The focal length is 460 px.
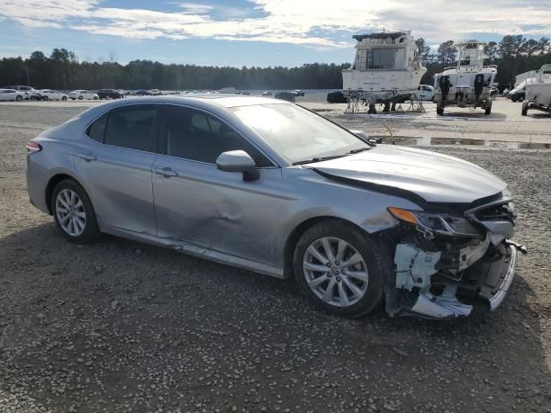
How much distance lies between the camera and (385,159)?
12.7 ft

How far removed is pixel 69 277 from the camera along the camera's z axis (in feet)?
13.7

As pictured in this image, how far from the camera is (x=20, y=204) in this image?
6.57 meters

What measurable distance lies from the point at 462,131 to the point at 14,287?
14671 millimetres

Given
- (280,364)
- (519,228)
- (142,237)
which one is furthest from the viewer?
(519,228)

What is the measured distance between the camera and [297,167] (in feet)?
11.7

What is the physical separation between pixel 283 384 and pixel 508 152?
9586 mm

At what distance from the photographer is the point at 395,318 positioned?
3372 millimetres

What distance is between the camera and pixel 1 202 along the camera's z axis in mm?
6715

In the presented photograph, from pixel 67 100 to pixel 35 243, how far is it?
204ft

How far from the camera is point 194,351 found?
120 inches

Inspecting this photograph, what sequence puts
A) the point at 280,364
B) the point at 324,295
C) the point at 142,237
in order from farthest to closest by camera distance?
1. the point at 142,237
2. the point at 324,295
3. the point at 280,364

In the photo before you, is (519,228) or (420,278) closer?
(420,278)

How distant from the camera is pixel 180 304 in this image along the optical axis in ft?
12.0

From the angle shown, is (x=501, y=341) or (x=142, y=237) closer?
(x=501, y=341)

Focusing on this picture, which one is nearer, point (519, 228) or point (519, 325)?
point (519, 325)

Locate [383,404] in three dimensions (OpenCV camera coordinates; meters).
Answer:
(0.58, 1.08, 2.51)

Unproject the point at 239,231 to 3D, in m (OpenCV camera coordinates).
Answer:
(-0.29, 0.20, 3.73)

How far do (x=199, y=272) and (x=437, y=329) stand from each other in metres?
2.12

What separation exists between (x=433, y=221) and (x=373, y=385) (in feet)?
3.64

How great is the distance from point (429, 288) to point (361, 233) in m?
0.58

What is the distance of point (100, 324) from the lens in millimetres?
3384

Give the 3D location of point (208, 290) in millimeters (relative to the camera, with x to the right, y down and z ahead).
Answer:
(-564, 704, 3894)
